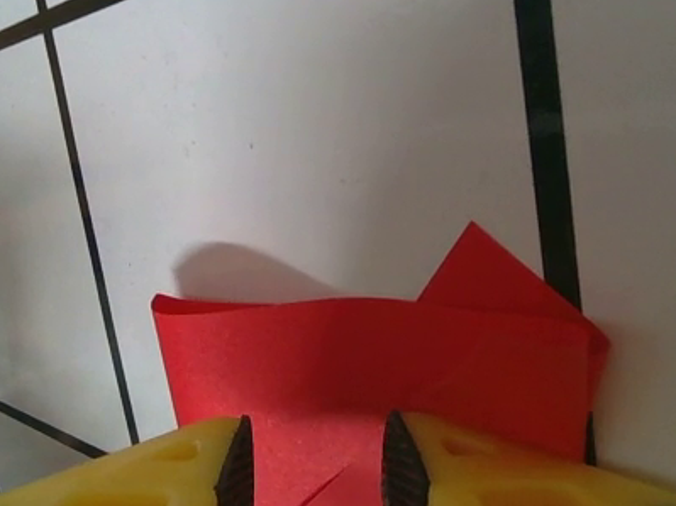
- straight-line distance pixel (476, 61) to the red paper @ (376, 356): 0.041 meters.
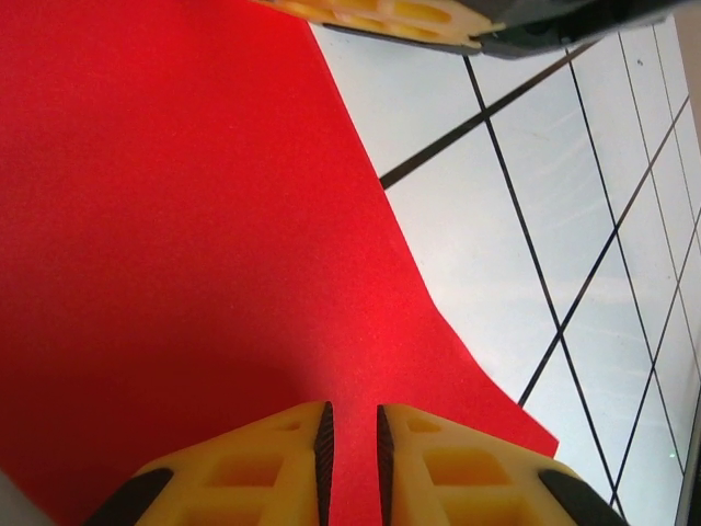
- straight-line distance the paper @ (197, 220) to pixel (208, 123): 0.020 meters.
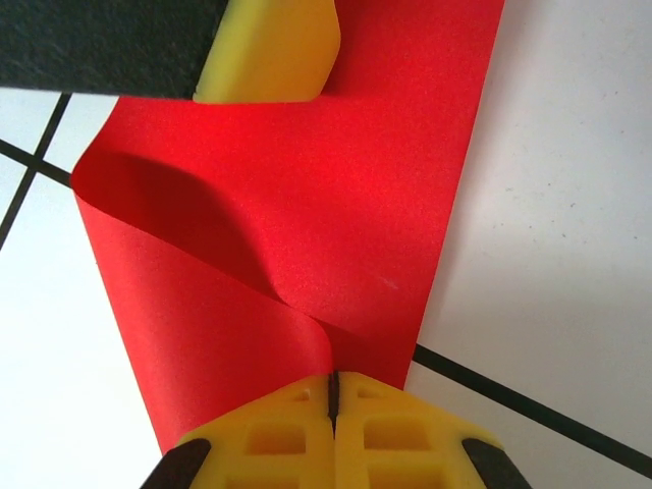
- straight-line distance the sheet @ (336, 204) to pixel (254, 329): 0.037 meters.
